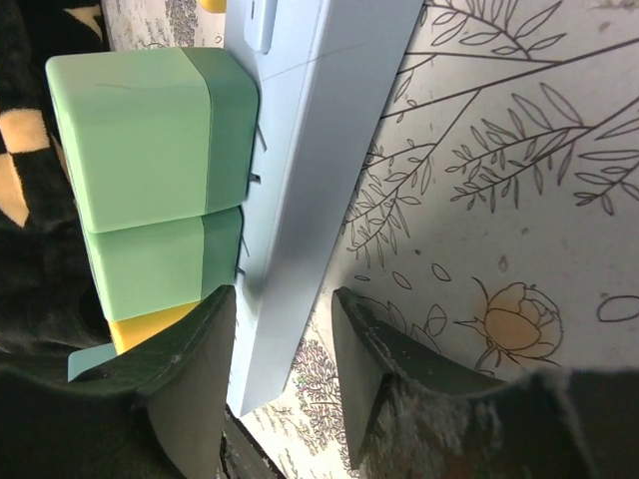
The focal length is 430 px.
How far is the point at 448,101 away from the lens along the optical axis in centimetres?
9.6

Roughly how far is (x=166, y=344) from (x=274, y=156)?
52mm

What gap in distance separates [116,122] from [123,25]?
0.30 meters

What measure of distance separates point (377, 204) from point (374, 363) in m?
0.05

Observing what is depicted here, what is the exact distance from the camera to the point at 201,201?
0.389 ft

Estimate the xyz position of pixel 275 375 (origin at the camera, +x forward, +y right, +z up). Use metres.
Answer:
(0.199, -0.021, -0.063)

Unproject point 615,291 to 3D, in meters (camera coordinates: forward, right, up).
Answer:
(0.077, 0.051, -0.009)

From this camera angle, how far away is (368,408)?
0.08 meters

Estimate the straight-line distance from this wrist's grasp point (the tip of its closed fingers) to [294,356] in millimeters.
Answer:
57

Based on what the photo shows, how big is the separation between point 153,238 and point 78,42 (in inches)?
14.00

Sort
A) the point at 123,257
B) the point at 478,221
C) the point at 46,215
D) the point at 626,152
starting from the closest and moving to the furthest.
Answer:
the point at 626,152 < the point at 478,221 < the point at 123,257 < the point at 46,215

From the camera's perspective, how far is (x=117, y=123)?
9.0cm

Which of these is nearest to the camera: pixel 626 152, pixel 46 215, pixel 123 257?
pixel 626 152

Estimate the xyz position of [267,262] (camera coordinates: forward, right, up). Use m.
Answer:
(0.131, -0.016, -0.007)

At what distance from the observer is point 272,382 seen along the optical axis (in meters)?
0.20

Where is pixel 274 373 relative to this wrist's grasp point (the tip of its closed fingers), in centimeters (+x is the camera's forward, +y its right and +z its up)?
(4.7, -0.9, -4.1)

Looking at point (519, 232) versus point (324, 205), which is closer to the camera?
point (519, 232)

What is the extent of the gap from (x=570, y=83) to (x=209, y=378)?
0.296 feet

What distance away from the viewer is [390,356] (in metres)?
0.09

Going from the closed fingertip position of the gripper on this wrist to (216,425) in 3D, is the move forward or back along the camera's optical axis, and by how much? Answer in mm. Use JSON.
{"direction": "back", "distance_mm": 44}

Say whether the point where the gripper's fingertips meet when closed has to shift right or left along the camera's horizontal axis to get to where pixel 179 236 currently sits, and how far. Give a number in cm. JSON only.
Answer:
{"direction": "left", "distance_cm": 2.9}

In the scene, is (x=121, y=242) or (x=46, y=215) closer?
(x=121, y=242)

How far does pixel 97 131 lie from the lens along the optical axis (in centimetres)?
8.9

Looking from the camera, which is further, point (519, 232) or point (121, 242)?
point (121, 242)

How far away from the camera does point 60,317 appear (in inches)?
12.57

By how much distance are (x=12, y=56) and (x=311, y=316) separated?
0.34m

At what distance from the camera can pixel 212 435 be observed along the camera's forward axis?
3.95 inches
